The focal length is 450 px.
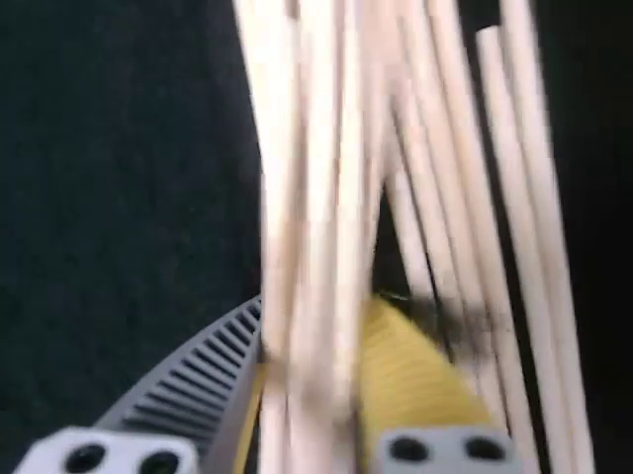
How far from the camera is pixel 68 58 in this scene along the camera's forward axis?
0.337 feet

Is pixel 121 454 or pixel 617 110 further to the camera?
pixel 617 110

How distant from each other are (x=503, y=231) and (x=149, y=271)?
0.090m

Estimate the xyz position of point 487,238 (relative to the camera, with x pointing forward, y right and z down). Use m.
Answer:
(0.107, 0.041, 0.000)

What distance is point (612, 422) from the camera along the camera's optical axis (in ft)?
0.408

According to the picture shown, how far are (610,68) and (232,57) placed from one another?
0.279 feet

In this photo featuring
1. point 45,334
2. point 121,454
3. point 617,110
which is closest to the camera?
point 121,454

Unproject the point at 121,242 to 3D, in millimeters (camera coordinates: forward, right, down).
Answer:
(115, -50, 1)

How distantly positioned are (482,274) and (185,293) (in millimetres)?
77

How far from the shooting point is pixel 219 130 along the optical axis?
0.107 metres

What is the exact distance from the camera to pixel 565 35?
9.9cm

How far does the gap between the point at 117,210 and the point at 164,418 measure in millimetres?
54

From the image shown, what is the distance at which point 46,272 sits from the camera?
0.118 metres

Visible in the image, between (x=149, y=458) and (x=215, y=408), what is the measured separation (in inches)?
0.74

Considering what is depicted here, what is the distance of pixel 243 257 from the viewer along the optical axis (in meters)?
0.117

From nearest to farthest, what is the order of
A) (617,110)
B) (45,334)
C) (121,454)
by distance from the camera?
(121,454) → (617,110) → (45,334)

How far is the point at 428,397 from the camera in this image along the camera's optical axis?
8.7cm

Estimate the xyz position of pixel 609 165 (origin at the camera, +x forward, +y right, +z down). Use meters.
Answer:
(0.106, 0.069, -0.017)

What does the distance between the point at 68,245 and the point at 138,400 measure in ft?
0.165

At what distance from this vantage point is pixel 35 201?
0.113 meters

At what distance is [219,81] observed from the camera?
0.104 metres

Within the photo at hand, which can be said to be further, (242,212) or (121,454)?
(242,212)

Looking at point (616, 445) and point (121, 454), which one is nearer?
point (121, 454)
